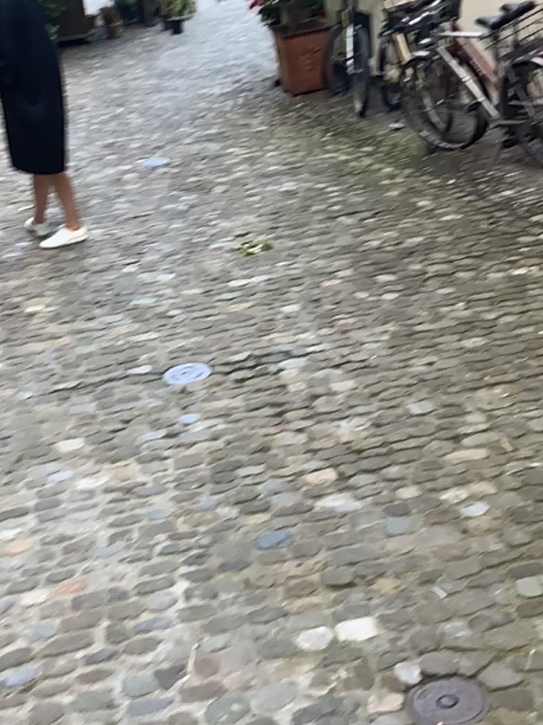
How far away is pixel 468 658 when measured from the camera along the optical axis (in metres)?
2.75

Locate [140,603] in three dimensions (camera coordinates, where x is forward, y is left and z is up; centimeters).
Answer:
(312, 35, -64)

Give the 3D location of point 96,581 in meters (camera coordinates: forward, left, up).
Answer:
(3.25, 0.49, -0.61)

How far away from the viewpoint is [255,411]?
4126 mm

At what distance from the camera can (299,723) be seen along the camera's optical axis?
8.56 feet

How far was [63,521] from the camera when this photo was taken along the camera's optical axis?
3.57 meters

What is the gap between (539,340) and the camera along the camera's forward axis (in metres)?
4.39

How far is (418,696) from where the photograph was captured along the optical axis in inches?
104

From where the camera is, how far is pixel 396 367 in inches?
170

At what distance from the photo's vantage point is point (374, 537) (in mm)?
3298

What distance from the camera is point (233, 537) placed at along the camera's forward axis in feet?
11.1
